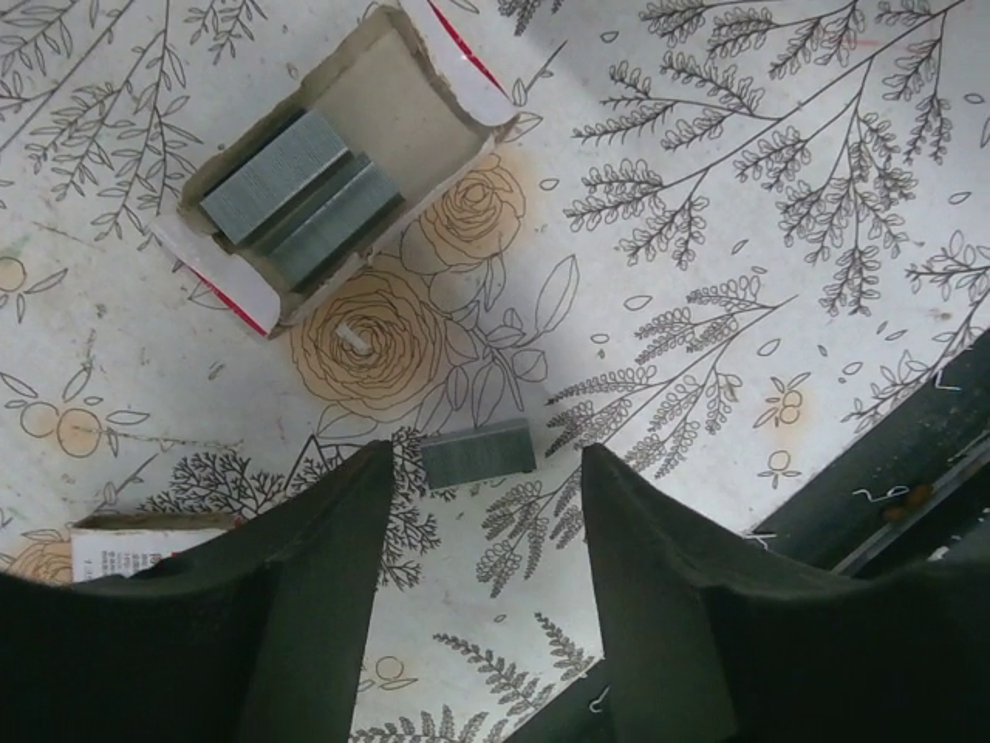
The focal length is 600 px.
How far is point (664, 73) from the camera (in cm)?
14.6
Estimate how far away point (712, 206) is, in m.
0.150
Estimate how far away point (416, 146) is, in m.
0.144
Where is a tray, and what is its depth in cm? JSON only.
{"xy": [317, 177], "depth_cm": 13.9}
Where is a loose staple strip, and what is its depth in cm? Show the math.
Pixel: (477, 452)
Edge pixels: (422, 465), (533, 443)
Size in pixels = √((533 - 422)² + (465 - 443)²) = 113 px
Real size ≈ 2.9 cm
Depth = focal length × real size / size in pixels = 600 × 2.9 / 113 = 15.4 cm
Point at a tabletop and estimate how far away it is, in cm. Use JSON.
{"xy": [774, 203], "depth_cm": 15.1}
